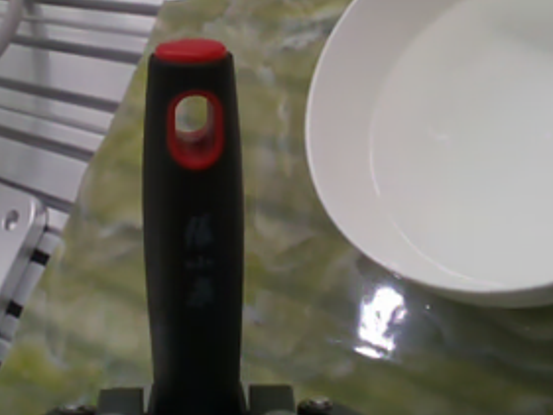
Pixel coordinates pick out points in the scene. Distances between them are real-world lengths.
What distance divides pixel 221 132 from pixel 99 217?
0.46 metres

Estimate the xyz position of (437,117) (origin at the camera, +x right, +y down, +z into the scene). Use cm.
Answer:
(8.0, -4.5, 44.8)

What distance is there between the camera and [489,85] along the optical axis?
44.6cm

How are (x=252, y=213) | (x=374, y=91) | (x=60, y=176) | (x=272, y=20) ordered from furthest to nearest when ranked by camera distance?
(x=60, y=176) > (x=272, y=20) > (x=252, y=213) > (x=374, y=91)

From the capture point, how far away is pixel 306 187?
0.52 metres

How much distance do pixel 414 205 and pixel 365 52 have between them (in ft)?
0.26

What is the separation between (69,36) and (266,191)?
0.26 metres

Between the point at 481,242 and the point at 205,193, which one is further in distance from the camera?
the point at 481,242

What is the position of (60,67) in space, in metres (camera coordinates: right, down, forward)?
(-0.171, -0.110, 0.689)

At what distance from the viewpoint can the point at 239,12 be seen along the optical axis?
0.60m

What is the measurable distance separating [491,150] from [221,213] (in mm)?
293

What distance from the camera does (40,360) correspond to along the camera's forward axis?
59.1 cm

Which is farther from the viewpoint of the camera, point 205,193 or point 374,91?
point 374,91

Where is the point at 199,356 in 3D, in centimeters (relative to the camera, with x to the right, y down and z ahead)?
(-1.5, 2.8, 17.0)

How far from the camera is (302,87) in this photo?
0.55 metres

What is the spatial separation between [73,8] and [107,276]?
9.72 inches

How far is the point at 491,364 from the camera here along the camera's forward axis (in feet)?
1.40

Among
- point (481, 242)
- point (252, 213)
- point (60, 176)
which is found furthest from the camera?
point (60, 176)

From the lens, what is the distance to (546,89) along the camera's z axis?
0.43 meters

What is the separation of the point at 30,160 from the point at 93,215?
0.10 metres

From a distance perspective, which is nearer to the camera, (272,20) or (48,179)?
(272,20)

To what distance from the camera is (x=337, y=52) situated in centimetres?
43.4

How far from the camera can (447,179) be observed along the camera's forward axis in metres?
0.44
